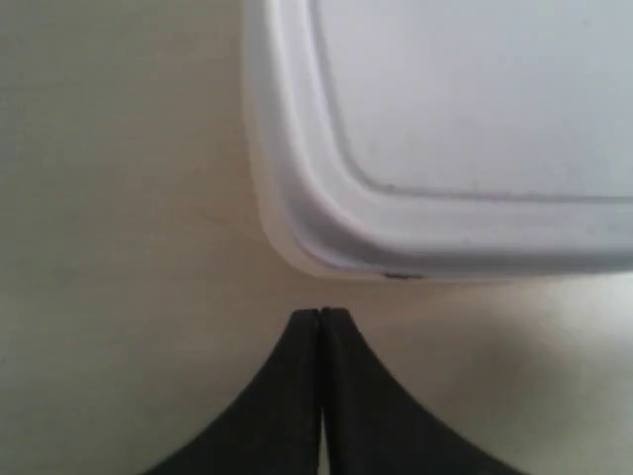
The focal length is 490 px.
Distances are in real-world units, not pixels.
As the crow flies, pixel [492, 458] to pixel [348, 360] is three centimetres.
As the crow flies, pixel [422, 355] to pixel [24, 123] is fifteen centimetres.
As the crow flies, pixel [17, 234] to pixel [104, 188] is three centimetres.
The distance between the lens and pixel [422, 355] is sixteen centimetres.
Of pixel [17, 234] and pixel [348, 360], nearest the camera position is pixel [348, 360].
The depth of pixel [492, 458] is six centimetres.
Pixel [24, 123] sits fifteen centimetres from the camera.
